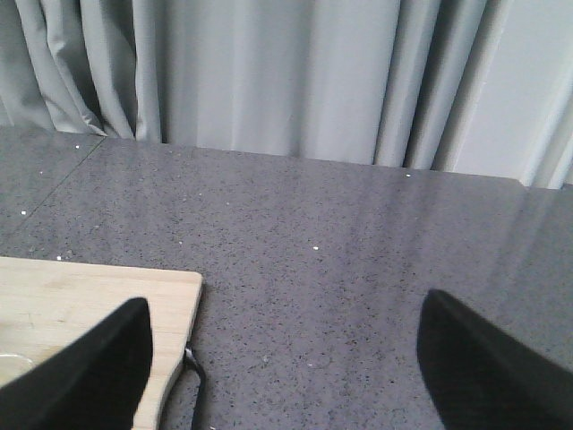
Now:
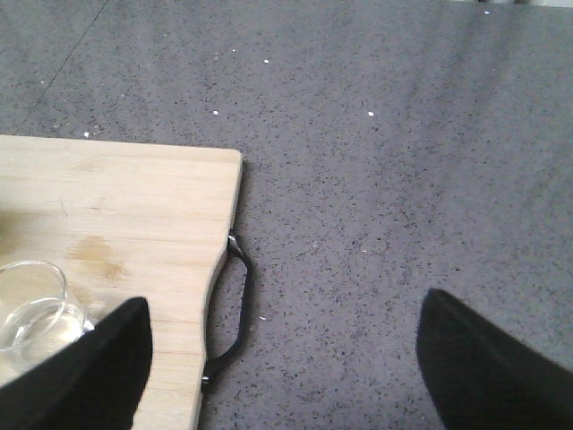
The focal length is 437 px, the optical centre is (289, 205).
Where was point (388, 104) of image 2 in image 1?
[330, 241]
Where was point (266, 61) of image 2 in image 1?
[227, 203]
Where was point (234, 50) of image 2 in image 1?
[200, 194]
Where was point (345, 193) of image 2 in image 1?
[293, 313]
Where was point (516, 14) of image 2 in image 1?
[431, 178]
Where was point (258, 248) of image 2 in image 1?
[212, 361]
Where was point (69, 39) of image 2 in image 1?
[53, 179]
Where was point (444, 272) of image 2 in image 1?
[380, 384]
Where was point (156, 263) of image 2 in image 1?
hidden
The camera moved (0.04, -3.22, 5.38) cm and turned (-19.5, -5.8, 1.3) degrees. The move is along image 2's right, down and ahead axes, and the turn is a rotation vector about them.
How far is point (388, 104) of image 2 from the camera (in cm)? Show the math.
Same point in image 1: (330, 241)
Lens distortion: small
Without the rotation = (330, 241) rotated by (19.5, 5.8, -1.3) degrees = (377, 87)
Parallax in y = 87 - 104 = -17 px
Pixels from centre = 87 - 205 = -118 px
Depth = (focal length × move down - pixels from centre × move ahead) / parallax = (437 × (-3.22) - (-118) × 5.38) / (-17) = (-1407.14 - (-634.84)) / (-17) = -772.3 / (-17) = 45.4 cm
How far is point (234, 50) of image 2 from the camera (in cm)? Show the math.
Same point in image 1: (200, 194)
Lens distortion: small
Without the rotation = (200, 194) rotated by (19.5, 5.8, -1.3) degrees = (239, 41)
Parallax in y = 41 - 50 = -9 px, too small to triangulate
Depth ≈ 50.2 cm
